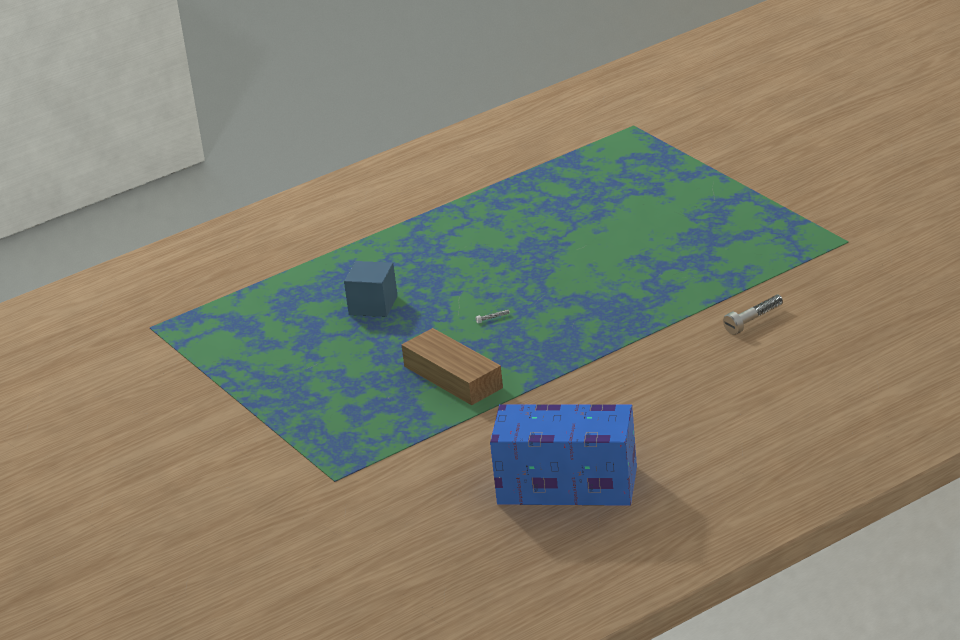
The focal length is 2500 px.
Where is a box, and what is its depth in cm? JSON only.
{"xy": [564, 454], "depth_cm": 228.8}
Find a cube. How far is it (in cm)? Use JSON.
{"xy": [370, 288], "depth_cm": 261.7}
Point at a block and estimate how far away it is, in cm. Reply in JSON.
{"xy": [452, 366], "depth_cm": 248.9}
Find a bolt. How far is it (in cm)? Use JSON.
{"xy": [739, 320], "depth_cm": 252.8}
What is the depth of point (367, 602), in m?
2.224
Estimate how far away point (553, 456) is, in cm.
229.1
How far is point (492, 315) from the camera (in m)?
2.605
